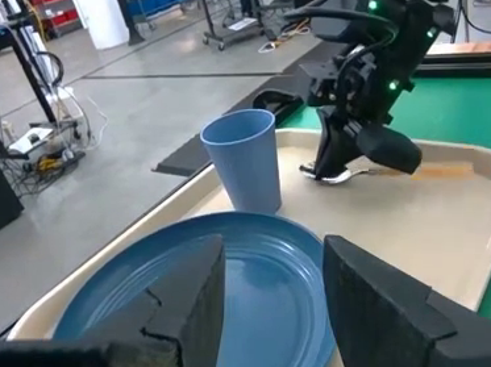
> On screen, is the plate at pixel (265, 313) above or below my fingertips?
In the photo, the plate at pixel (265, 313) is below the fingertips.
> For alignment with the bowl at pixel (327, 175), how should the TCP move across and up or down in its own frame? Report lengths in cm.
In the gripper's own frame, pointing the fingers straight at the bowl at pixel (327, 175) calls for a shift of 9.9 cm right and 11.7 cm down.
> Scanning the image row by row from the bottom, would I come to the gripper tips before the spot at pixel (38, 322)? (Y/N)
N.
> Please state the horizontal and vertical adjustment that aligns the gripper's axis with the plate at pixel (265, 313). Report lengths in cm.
To center the plate at pixel (265, 313) on the tool axis, the gripper moves 1.5 cm right and 17.9 cm down.
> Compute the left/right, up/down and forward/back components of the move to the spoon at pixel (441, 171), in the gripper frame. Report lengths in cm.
The gripper should go 22.4 cm right, 10.3 cm down and 36.3 cm forward.
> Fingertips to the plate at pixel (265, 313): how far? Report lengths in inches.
About 10.8 in from the plate at pixel (265, 313).
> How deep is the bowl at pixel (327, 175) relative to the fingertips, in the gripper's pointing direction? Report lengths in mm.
Roughly 390 mm ahead of the tips.
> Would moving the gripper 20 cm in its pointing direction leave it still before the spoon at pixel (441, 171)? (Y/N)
Y
